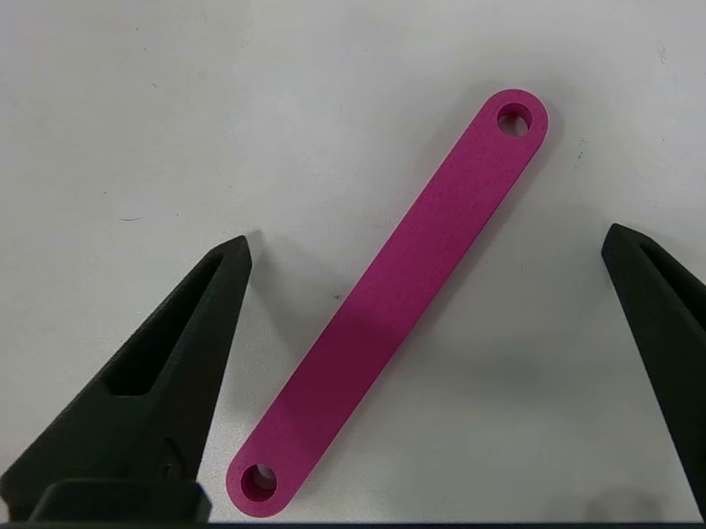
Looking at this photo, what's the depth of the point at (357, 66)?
I'd say 13.2 cm.

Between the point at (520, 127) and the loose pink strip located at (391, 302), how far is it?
Roughly 5.8 cm.

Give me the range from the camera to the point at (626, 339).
Somewhere near 11.5 cm.

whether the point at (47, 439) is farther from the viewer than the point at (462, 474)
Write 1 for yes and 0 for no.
0

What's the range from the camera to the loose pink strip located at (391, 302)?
It's 11.7 cm away.

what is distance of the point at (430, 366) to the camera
That's 12.1 cm.

